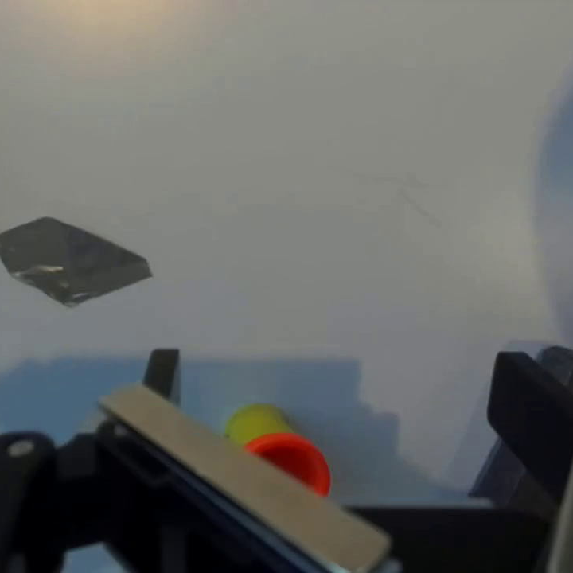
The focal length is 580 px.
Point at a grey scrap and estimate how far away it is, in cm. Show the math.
Location: (64, 261)
Endpoints: (1, 233), (119, 288)
Span in pixels = sqrt((119 - 1)^2 + (288 - 233)^2) = 130 px
Actual span: about 6.2 cm
Distance from the camera = focal length * actual span / span in pixels = 580 * 6.2 / 130 = 27.7 cm
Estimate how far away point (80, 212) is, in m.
0.28
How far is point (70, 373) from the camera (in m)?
0.30
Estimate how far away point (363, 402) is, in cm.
33.1
